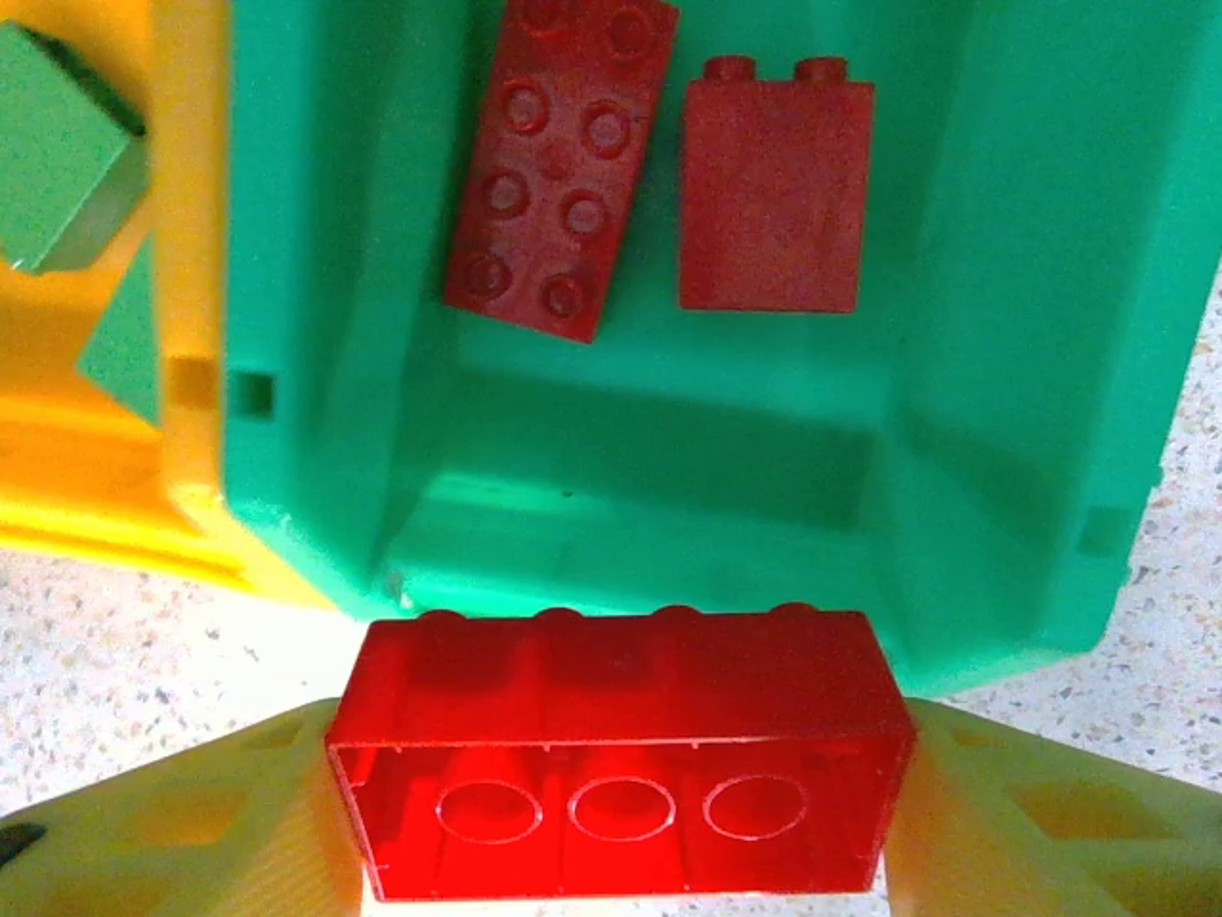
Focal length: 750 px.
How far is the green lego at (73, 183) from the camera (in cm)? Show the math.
Real size ≈ 4.4 cm
Opposite edges: (73, 56), (73, 268)
Size in pixels = 268 - 56 = 212 px
Distance from the camera = focal length * real size / size in pixels = 750 * 4.4 / 212 = 15.6 cm
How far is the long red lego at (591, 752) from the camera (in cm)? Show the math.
Real size ≈ 6.3 cm
Opposite edges: (331, 757), (911, 746)
Size in pixels = sqrt((911 - 331)^2 + (757 - 746)^2) = 580 px
Distance from the camera = focal length * real size / size in pixels = 750 * 6.3 / 580 = 8.1 cm
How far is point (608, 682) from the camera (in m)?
0.086
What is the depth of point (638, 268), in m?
0.164
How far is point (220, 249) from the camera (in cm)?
9.5
